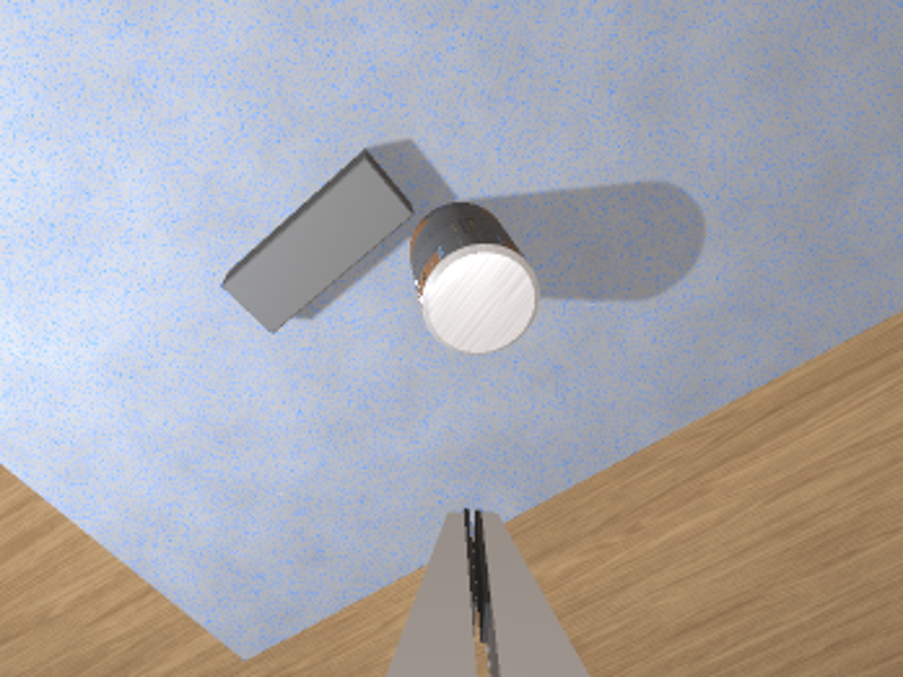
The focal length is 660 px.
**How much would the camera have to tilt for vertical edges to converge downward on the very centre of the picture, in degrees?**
26

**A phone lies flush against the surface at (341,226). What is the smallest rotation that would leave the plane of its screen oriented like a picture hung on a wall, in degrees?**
90

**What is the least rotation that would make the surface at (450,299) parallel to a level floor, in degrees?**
0

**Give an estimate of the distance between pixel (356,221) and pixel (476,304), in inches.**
4

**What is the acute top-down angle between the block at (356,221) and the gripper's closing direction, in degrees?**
40

